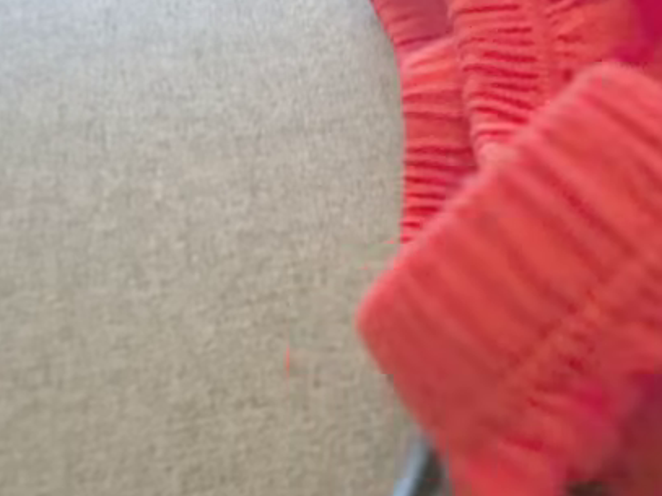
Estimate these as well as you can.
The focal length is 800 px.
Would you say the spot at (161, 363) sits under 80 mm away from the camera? No
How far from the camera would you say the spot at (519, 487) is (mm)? It's about 82 mm away.
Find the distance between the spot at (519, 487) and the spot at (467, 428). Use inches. I get 0.3 in.
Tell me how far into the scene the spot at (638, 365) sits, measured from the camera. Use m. Somewhere near 0.084 m.
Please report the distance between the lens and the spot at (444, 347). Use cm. About 8.8 cm from the camera.
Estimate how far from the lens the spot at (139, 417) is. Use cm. The spot at (139, 417) sits about 13.2 cm away.
